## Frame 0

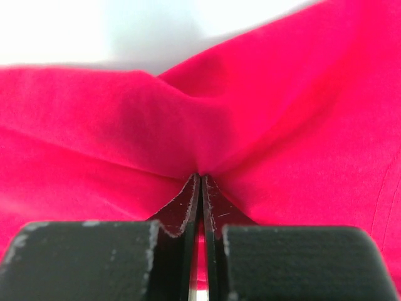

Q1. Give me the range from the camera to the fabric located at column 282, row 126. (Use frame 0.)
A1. about 13.4 centimetres

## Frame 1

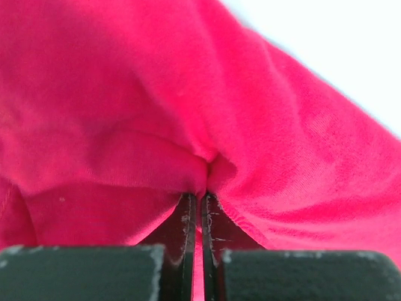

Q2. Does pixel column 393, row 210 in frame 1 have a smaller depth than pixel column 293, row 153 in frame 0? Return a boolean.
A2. false

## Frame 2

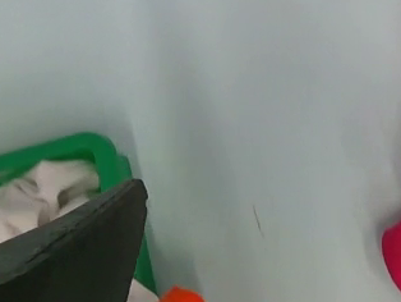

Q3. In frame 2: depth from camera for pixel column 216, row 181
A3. about 38.9 centimetres

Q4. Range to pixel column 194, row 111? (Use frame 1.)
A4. about 12.0 centimetres

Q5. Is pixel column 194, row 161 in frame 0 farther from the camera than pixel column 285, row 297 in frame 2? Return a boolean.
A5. false

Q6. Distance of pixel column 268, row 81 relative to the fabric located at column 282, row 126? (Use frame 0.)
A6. about 2.5 centimetres

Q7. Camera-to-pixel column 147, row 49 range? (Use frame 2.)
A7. about 40.8 centimetres

